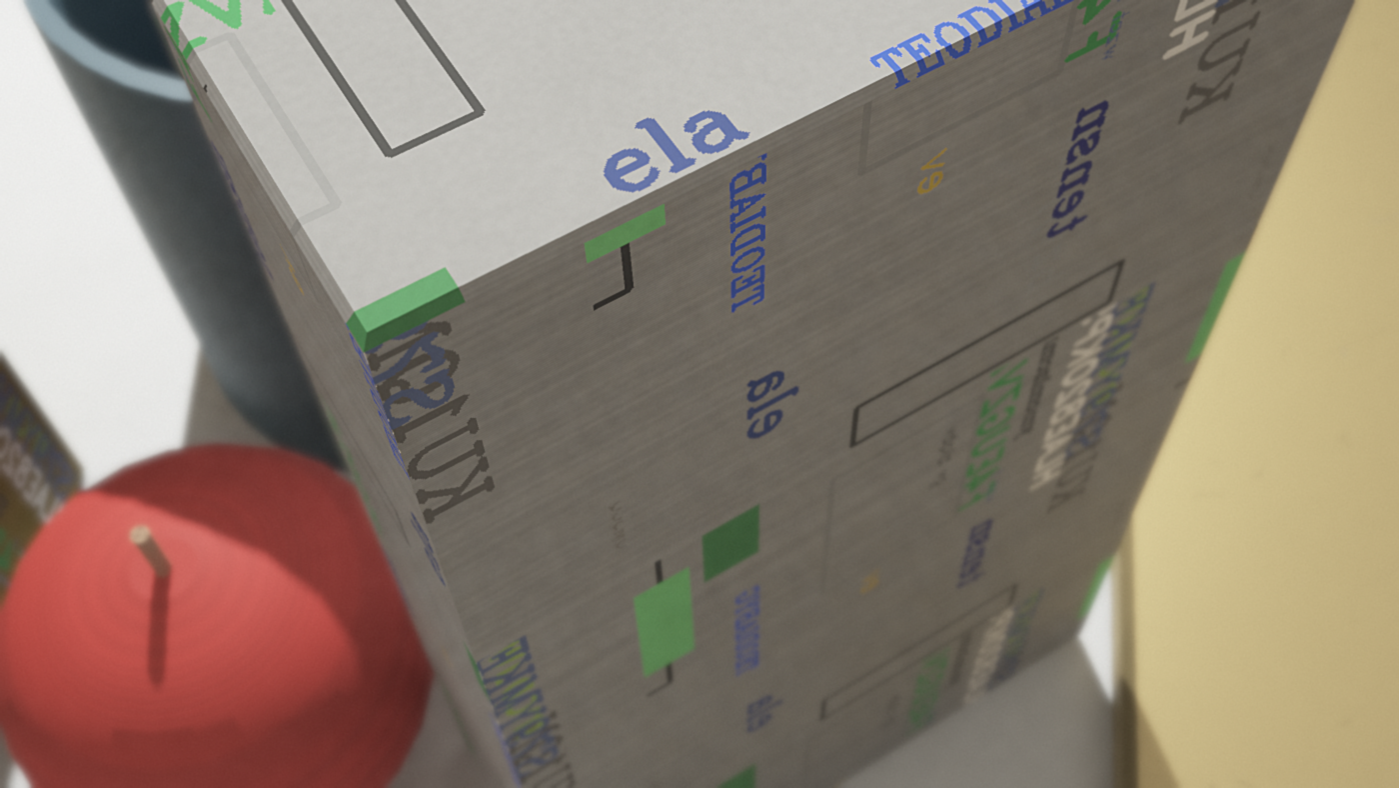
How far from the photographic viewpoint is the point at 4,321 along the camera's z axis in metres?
0.311

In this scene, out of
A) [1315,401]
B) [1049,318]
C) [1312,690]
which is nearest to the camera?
[1049,318]

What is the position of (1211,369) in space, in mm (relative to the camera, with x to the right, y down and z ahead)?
(89, -4, 285)

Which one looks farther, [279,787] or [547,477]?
[279,787]

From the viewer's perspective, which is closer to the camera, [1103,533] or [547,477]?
[547,477]

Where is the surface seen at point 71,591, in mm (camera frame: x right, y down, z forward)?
(-84, 26, 219)

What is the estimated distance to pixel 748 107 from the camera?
0.384ft

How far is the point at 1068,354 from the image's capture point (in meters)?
0.175

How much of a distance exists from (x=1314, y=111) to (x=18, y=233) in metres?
0.254

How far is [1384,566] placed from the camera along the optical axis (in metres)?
0.264

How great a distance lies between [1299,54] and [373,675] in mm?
143

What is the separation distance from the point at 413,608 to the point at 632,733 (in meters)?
0.036

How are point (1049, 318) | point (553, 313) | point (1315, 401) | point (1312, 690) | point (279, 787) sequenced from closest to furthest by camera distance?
point (553, 313) < point (1049, 318) < point (279, 787) < point (1312, 690) < point (1315, 401)

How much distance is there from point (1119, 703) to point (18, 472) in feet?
0.599

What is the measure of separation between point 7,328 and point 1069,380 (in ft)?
0.708

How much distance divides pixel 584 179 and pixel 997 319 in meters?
0.059

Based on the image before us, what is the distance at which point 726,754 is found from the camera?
0.706ft

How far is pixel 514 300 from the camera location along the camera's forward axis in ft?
0.369

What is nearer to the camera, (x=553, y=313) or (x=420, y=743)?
(x=553, y=313)

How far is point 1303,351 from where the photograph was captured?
28.6 cm

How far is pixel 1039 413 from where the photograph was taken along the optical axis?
0.184m

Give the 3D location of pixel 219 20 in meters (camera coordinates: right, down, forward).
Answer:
(-0.036, -0.028, 0.123)

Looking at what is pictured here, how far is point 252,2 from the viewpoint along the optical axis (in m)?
0.124
